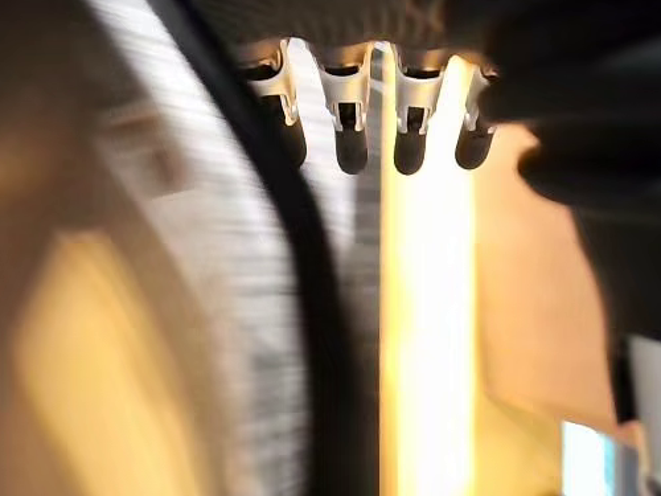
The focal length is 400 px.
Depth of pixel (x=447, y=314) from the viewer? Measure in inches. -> 23.6 in from the camera.
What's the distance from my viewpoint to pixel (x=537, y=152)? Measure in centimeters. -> Close to 6.5 cm.
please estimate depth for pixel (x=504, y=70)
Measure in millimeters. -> Looks like 60 mm.
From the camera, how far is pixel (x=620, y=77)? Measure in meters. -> I'd say 0.047 m.
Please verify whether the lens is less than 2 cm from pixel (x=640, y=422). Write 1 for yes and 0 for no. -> 0
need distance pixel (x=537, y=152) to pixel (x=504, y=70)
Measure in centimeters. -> That's roughly 1.5 cm.
